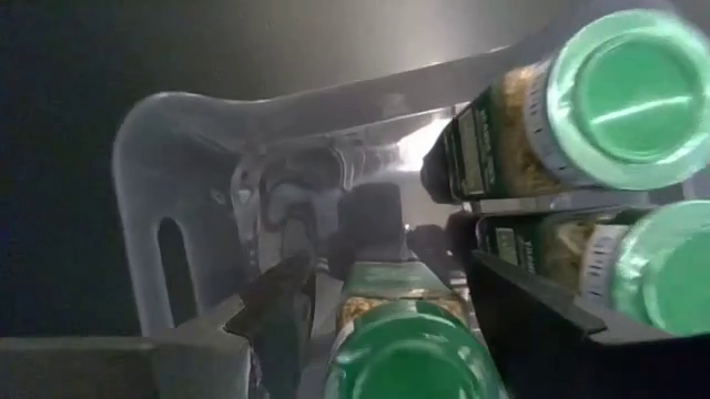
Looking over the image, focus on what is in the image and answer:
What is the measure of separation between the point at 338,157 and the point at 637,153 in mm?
140

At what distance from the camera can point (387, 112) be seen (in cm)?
20.2

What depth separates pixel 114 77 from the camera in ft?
0.685

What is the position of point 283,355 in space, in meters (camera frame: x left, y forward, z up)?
(0.016, 0.076, -0.032)

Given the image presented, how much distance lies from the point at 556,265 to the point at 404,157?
0.104 meters

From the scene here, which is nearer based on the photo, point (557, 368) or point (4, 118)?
point (557, 368)

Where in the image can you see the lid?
(413, 360)

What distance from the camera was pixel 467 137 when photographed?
0.154 m

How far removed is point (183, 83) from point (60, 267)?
0.128 metres

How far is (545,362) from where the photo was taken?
0.227 ft

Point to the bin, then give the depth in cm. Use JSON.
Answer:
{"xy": [455, 87], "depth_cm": 20.1}

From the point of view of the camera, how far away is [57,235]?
0.207 m

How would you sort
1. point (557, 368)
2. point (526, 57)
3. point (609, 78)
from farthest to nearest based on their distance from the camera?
point (526, 57)
point (609, 78)
point (557, 368)

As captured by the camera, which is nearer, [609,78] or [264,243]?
[609,78]

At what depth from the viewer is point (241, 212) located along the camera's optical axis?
203mm

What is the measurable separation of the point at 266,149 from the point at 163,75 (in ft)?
0.247

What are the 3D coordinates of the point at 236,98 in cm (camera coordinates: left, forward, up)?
(7.0, 20.5, 5.9)

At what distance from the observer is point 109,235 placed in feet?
0.675

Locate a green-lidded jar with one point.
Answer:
(405, 338)

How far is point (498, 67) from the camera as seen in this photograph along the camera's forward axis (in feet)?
0.657
